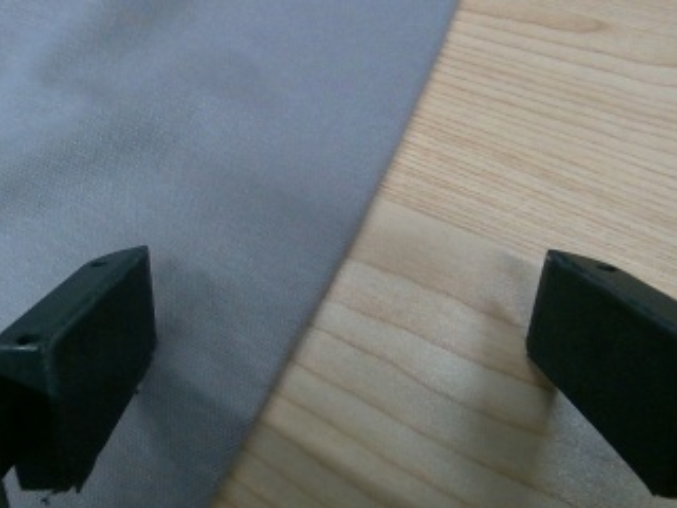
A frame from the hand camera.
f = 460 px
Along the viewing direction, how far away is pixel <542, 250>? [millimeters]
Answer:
I'd estimate 118 millimetres.
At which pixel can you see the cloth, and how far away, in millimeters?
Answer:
<111, 128>, 128 millimetres
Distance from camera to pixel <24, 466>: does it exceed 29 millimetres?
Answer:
Yes.
